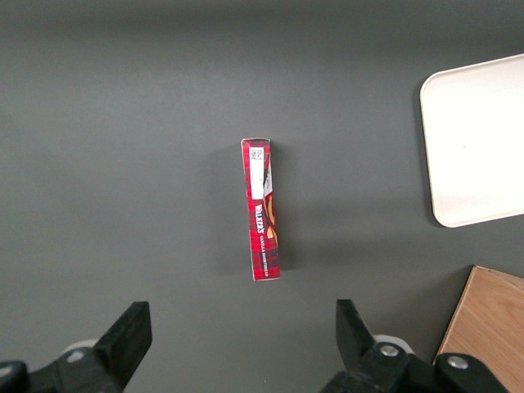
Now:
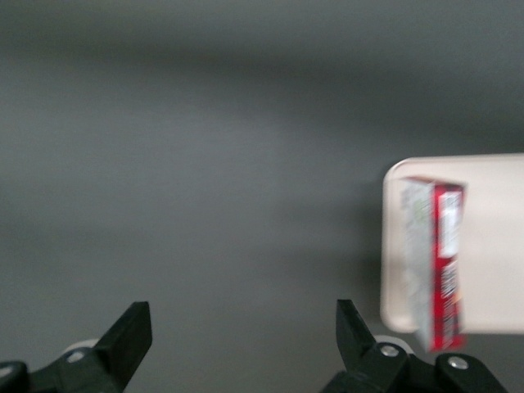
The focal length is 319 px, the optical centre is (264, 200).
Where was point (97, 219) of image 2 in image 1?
[163, 179]
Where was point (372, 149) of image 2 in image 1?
[404, 70]
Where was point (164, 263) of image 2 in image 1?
[233, 207]
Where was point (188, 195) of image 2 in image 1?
[246, 140]
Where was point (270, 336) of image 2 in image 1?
[338, 257]
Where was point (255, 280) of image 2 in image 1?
[318, 207]
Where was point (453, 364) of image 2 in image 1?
on the gripper
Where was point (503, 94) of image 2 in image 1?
[512, 0]
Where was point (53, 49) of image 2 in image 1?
[99, 24]
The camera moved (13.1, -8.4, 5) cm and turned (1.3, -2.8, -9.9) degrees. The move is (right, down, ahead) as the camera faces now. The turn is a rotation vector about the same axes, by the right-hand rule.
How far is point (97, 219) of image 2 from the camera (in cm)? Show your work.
Same point in image 1: (163, 179)
Lens distortion: small
Corrected for the turn = (163, 179) rotated by (-1.3, 2.8, 9.9) degrees = (184, 171)
Disparity in x = 184 − 97 = 87 px
Pixels from centre = 184 − 264 = -80 px
Depth = (focal length × move right − pixels from centre × move ahead) / disparity = (319 × 13.1 − (-80) × 5) / 87 = (4178.9 − (-400)) / 87 = 4578.9 / 87 = 52.6 cm
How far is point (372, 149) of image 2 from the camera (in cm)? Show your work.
Same point in image 1: (404, 70)
Lens distortion: small
Corrected for the turn = (404, 70) rotated by (-1.3, 2.8, 9.9) degrees = (442, 103)
Disparity in x = 442 − 372 = 70 px
Pixels from centre = 442 − 264 = 178 px
Depth = (focal length × move right − pixels from centre × move ahead) / disparity = (319 × 13.1 − 178 × 5) / 70 = (4178.9 − 890) / 70 = 3288.9 / 70 = 47.0 cm
